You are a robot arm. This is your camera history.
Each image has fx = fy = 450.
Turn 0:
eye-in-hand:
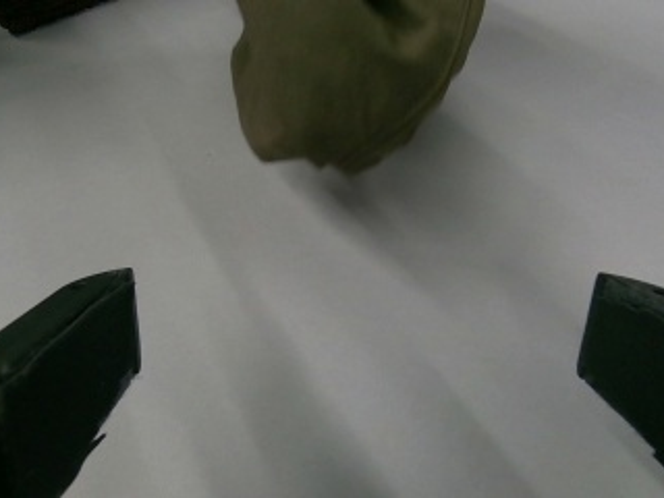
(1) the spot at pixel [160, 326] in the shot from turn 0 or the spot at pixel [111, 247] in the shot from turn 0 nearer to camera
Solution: The spot at pixel [160, 326] in the shot from turn 0, it seems.
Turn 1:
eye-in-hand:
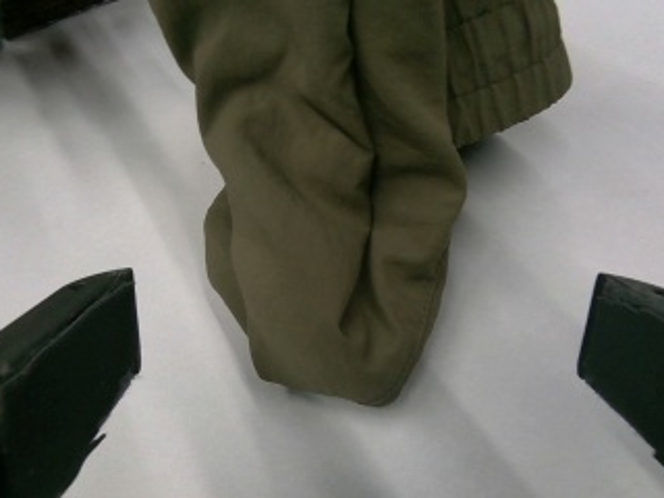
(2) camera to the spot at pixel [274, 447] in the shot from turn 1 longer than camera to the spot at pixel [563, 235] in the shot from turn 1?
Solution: No.
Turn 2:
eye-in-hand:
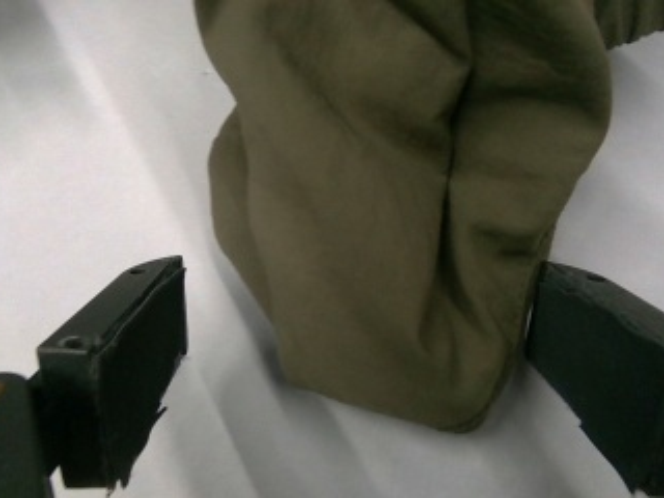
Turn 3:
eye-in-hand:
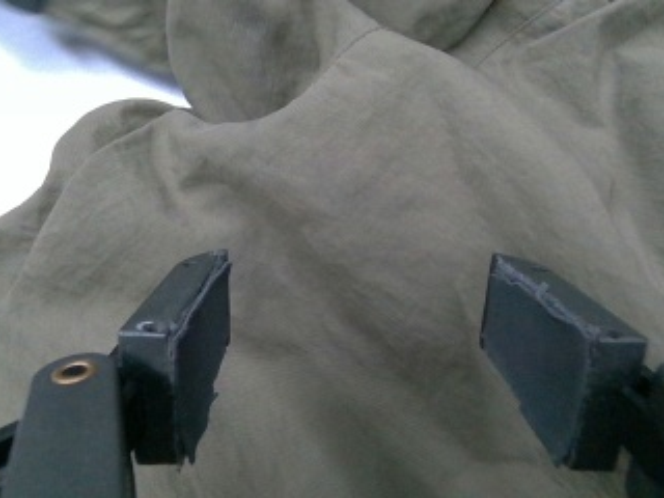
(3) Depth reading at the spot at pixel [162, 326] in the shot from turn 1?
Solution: I'd say 157 mm.
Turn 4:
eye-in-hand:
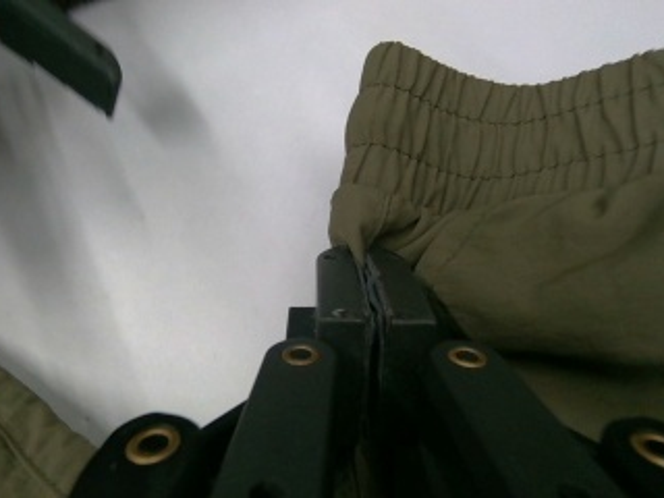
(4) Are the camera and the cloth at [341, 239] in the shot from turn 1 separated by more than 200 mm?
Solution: No.
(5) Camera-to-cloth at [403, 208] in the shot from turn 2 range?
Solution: The cloth at [403, 208] in the shot from turn 2 sits about 74 mm away.
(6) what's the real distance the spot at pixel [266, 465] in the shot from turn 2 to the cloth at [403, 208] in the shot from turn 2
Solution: It comes to 67 mm.
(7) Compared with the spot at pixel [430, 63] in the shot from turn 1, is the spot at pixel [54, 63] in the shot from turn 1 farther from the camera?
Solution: Yes.
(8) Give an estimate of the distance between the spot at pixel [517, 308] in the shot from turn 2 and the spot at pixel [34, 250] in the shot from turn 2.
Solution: Just about 133 mm.
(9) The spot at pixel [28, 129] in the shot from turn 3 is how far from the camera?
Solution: The depth is 199 mm.
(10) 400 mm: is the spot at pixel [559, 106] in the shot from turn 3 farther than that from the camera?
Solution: No.
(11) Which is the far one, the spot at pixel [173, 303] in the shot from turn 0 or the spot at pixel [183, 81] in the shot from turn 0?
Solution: The spot at pixel [183, 81] in the shot from turn 0 is farther.
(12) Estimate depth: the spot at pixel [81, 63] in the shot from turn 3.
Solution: Looks like 222 mm.
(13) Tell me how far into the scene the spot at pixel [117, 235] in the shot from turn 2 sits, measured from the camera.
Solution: 131 mm from the camera.
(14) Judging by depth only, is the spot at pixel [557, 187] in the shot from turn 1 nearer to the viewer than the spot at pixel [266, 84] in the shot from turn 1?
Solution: No.
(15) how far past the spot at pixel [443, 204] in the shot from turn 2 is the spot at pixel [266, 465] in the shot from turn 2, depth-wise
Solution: Just about 20 mm.
